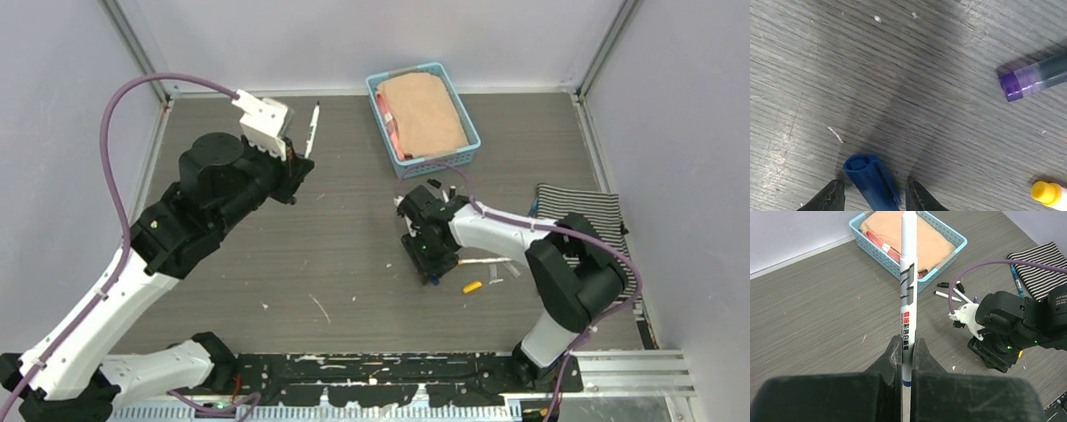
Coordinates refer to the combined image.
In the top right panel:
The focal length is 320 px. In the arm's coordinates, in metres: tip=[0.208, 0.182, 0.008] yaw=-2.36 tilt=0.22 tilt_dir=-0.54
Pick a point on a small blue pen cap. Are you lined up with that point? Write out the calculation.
Small blue pen cap: pixel (875, 191)
Going straight down, the gripper lands at: (872, 184)
Error right in the picture: about 0.002 m
Error up in the picture: about 0.005 m (measured parallel to the ground, though from here the point appears below the landing spot)
Picture right, in the arm's axes = (cos(yaw), sin(yaw)) = (cos(-2.36), sin(-2.36)) = (-0.710, -0.704)
Picture up, in the arm's axes = (-sin(yaw), cos(yaw)) = (0.704, -0.710)
Move = error right * picture right + error up * picture up = 0.002 * (-0.710, -0.704) + 0.005 * (0.704, -0.710) = (0.002, -0.005) m
Goal = tip + move = (0.208, 0.182) + (0.002, -0.005) = (0.210, 0.177) m
Distance to move = sqrt(0.002^2 + (-0.005)^2) = 0.005 m
Lined up (within 0.02 m)? 0.005 < 0.02, so yes
